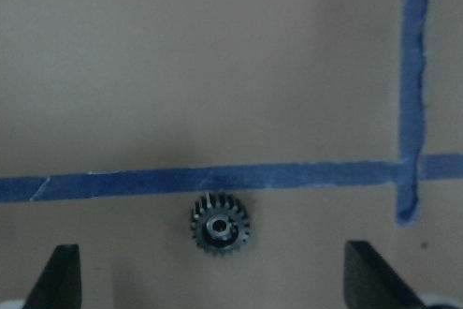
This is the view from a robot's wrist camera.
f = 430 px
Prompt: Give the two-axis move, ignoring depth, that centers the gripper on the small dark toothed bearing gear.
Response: right 0.4 cm, up 1.2 cm

